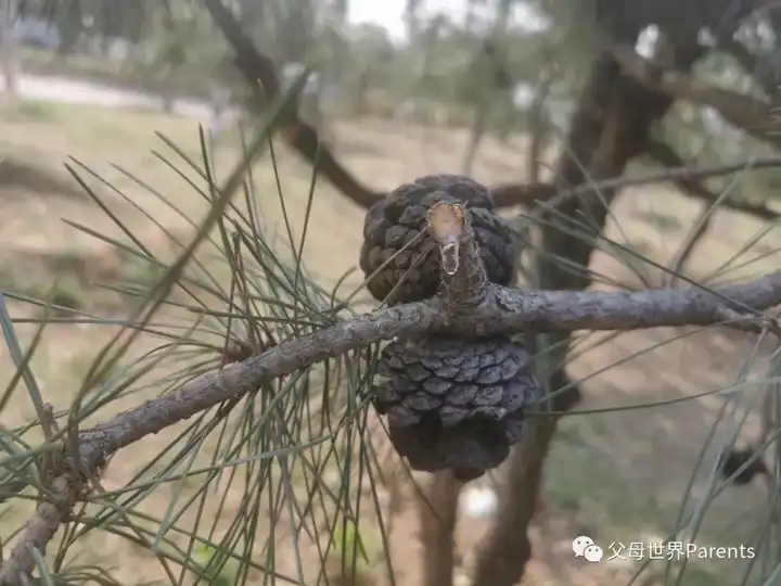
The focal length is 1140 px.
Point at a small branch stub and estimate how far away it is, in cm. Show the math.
Position in the image: (457, 254)
Edges: (444, 201), (470, 304)
Span in the image = √((470 − 444)² + (304 − 201)²) = 106 px
Real span ≈ 2.9 cm
Depth = focal length × real span ÷ span in the image = 1140 × 2.9 ÷ 106 = 31.2 cm
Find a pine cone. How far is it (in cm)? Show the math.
Position in the image: (455, 402)
Edges: (374, 402), (541, 395)
Span in the image = √((541 − 374)² + (402 − 395)²) = 167 px
Real span ≈ 5.1 cm
Depth = focal length × real span ÷ span in the image = 1140 × 5.1 ÷ 167 = 34.8 cm
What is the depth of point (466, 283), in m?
0.32
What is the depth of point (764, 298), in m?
0.38
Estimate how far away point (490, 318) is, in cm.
33.8
